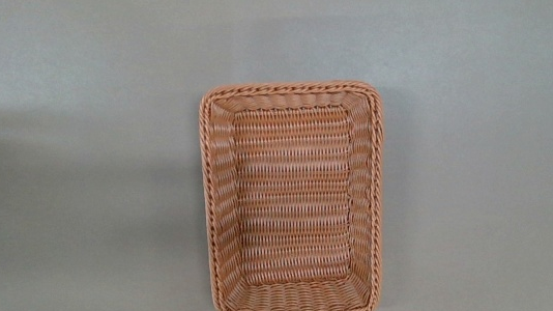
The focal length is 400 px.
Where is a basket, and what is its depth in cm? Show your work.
Position in the image: (291, 201)
Edges: (206, 204), (381, 199)
Span in the image = √((381 - 206)² + (204 - 199)²) = 175 px
Actual span ≈ 24.6 cm
Depth = focal length × actual span / span in the image = 400 × 24.6 / 175 = 56.2 cm
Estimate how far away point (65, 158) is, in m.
0.61
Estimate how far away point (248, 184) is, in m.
0.61
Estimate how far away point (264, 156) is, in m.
0.60
